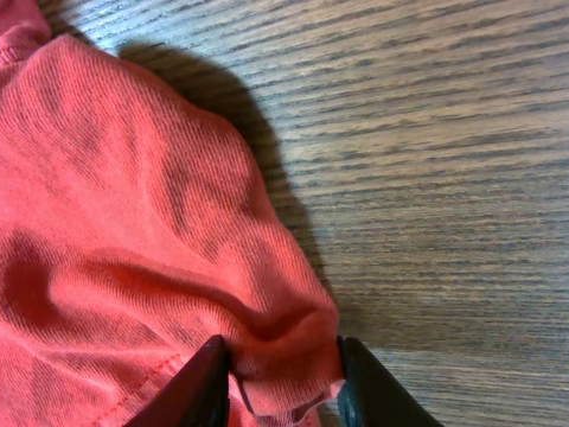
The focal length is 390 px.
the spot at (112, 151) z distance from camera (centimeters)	9.1
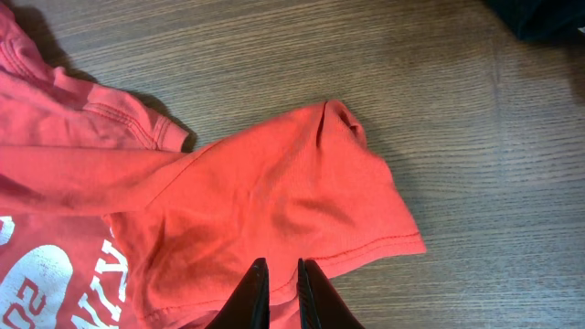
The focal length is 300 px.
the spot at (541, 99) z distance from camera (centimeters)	19.4
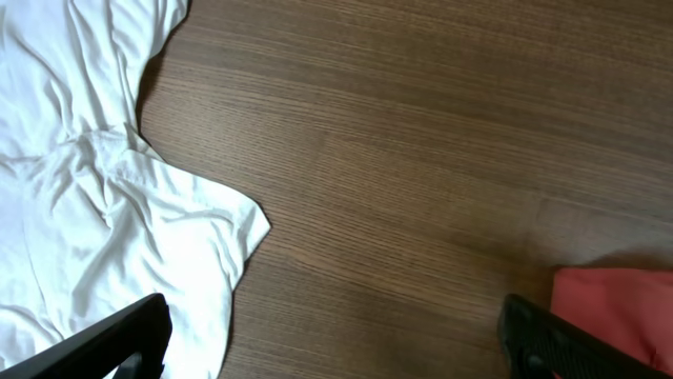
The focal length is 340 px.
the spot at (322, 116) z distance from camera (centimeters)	25.0
